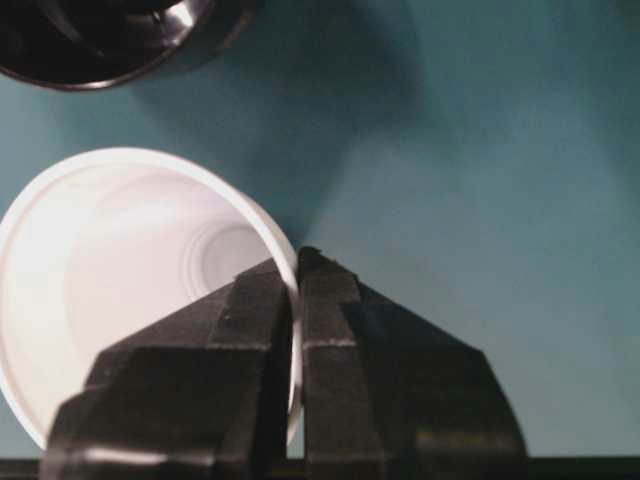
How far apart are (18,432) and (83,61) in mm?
152

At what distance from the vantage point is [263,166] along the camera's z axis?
202 millimetres

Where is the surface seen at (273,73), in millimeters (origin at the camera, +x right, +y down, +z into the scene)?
(-18, -60, 192)

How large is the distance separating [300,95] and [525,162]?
2.91 inches

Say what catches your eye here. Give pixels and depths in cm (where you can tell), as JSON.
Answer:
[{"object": "paper cup", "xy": [130, 281]}, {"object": "holder", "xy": [100, 41], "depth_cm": 18.4}]

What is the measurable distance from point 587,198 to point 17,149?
0.615 ft

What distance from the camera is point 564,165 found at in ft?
0.65

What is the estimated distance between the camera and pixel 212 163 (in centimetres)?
20.3

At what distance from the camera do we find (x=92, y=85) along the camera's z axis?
130 mm

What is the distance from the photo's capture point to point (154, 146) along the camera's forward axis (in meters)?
0.20

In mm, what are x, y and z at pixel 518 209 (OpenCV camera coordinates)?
(60, -19, 203)

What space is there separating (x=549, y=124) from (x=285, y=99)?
3.24 inches

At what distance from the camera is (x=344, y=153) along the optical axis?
0.20 meters

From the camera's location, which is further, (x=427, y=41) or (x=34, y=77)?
(x=427, y=41)

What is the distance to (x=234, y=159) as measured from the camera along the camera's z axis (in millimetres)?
202

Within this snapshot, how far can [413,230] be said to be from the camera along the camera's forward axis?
207mm

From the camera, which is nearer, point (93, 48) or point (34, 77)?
point (34, 77)

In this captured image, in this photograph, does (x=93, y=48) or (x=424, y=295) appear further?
(x=424, y=295)
